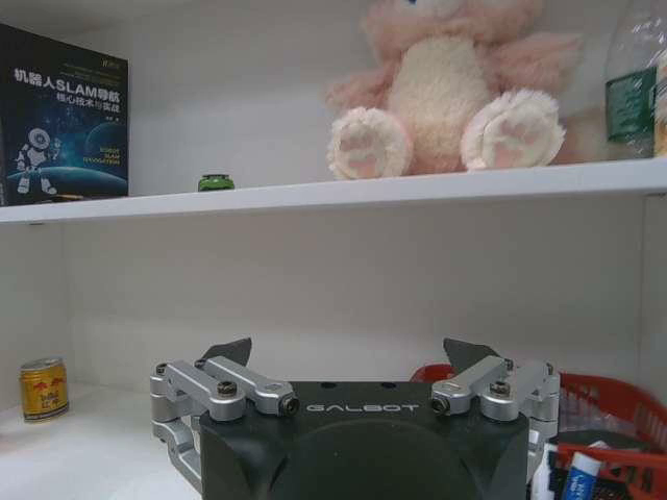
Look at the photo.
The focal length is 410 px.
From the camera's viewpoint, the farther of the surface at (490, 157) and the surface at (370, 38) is the surface at (370, 38).
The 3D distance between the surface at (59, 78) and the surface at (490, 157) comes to 652 mm.
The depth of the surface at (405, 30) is 423 mm.
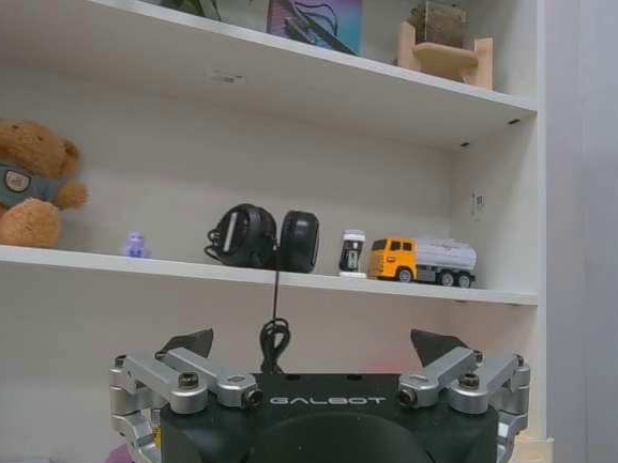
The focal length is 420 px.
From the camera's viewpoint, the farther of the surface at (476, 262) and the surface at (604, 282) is the surface at (604, 282).
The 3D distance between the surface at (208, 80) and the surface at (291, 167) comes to 231 mm.
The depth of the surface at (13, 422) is 647 mm.
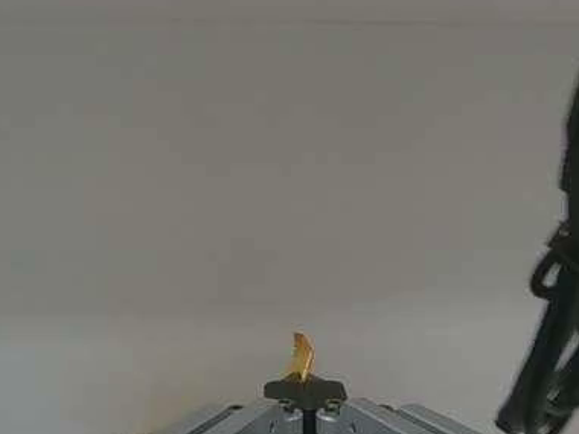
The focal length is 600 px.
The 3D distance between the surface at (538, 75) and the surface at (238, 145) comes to 229 mm.
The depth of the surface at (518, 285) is 474 mm.
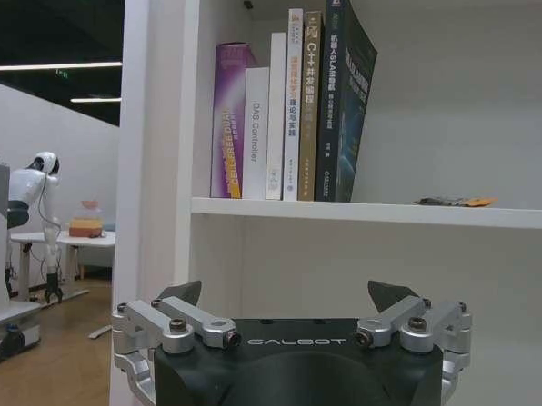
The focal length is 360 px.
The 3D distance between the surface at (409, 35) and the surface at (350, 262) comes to 388 mm.
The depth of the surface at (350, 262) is 611 mm.
